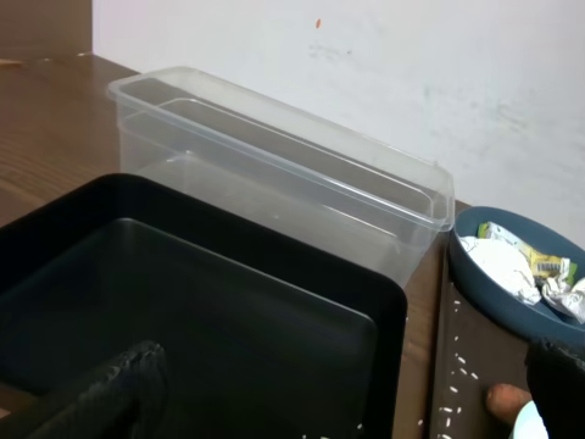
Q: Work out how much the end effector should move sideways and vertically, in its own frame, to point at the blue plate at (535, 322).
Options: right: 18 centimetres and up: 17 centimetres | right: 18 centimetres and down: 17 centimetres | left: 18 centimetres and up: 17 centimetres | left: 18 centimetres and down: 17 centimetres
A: right: 18 centimetres and down: 17 centimetres
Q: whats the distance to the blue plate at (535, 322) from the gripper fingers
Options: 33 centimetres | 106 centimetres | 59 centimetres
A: 33 centimetres
